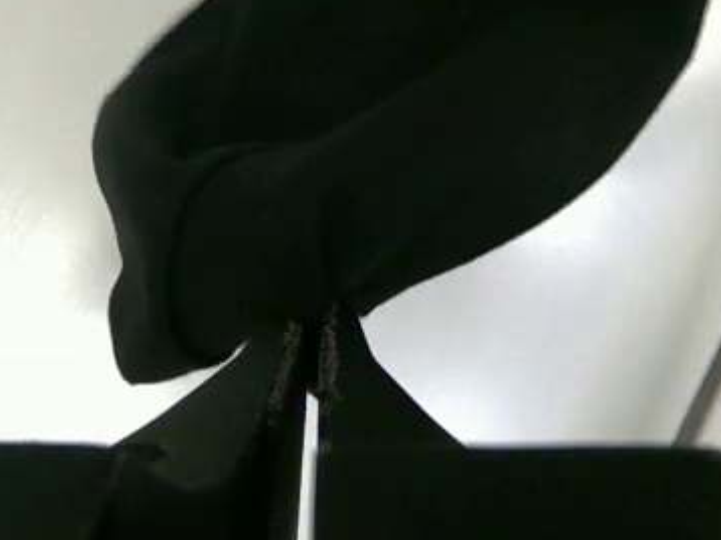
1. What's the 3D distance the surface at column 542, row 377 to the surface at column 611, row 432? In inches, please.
Roughly 2.3 in in a straight line.
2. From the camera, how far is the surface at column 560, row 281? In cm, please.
Maybe 48.1 cm.
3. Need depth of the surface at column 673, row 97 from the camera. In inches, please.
I'd say 19.6 in.
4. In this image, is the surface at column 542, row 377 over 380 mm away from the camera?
yes
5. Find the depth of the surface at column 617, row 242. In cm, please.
Somewhere near 49.0 cm.
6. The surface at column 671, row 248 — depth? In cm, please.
It's about 50.0 cm away.
